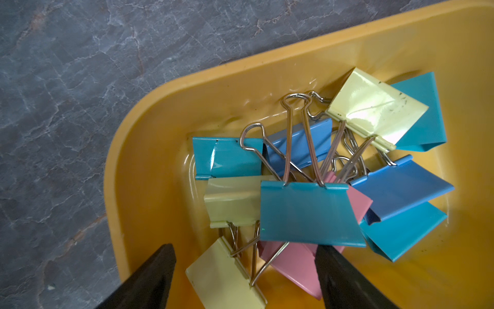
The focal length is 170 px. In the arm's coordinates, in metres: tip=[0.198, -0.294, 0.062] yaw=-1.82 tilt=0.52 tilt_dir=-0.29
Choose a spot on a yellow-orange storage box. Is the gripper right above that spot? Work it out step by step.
Yellow-orange storage box: at (160, 106)
Spot straight below the gripper: (244, 223)
Offset right in the image ≈ -0.044 m
Offset up in the image ≈ 0.072 m
Image right, in the arm's axes = (cos(yaw), sin(yaw)) = (cos(-1.82), sin(-1.82)) = (-0.247, -0.969)
Image up, in the arm's axes = (-sin(yaw), cos(yaw)) = (0.969, -0.247)
Move = offset right * image right + offset up * image up = -0.044 * (-0.247, -0.969) + 0.072 * (0.969, -0.247) = (0.081, 0.025) m
Target = tip + move = (0.198, -0.294) + (0.081, 0.025) = (0.279, -0.269) m
Distance to move = sqrt(0.081^2 + 0.025^2) = 0.085 m
Lined up (within 0.02 m)? 0.085 >= 0.02, so no
